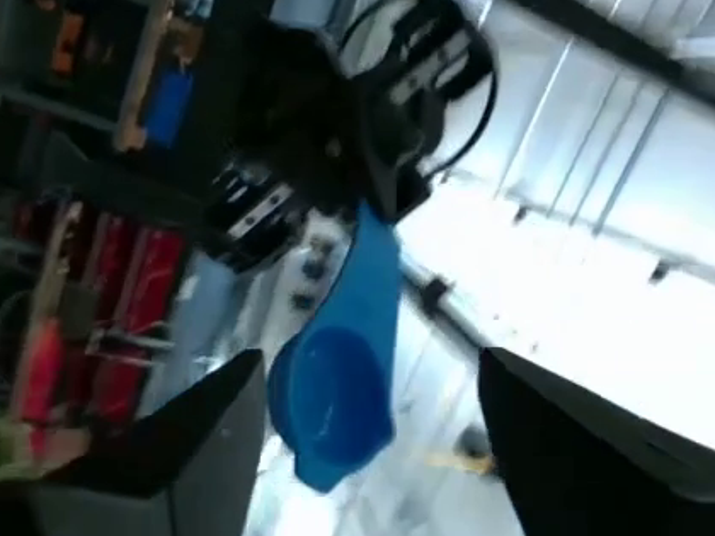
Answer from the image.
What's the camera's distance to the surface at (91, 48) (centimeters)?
302.5 centimeters
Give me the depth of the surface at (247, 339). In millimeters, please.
5103 millimeters
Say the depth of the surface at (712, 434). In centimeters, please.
207.6 centimeters
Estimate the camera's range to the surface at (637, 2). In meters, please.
2.828 meters
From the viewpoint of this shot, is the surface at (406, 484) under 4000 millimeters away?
Yes
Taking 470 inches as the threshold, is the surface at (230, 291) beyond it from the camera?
No
